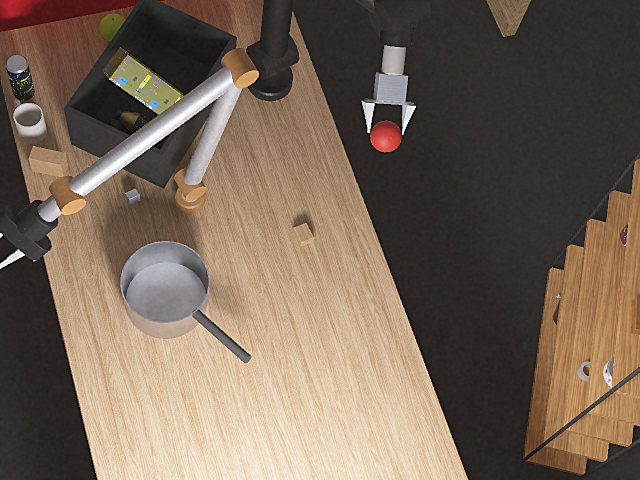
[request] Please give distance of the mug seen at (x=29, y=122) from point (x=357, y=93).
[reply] Roughly 4.1 ft in a straight line.
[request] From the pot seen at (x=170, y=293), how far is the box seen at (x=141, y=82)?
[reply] The distance is about 1.6 ft.
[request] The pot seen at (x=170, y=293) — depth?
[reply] The camera is 8.2 ft from the pot seen at (x=170, y=293).
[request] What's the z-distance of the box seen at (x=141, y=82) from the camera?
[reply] Roughly 8.0 ft from the viewpoint.
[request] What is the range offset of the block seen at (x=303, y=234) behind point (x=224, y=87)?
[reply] About 1.3 ft further away.
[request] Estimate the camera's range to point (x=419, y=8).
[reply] Estimated at 7.3 ft.
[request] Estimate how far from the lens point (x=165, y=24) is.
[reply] About 8.8 ft from the camera.
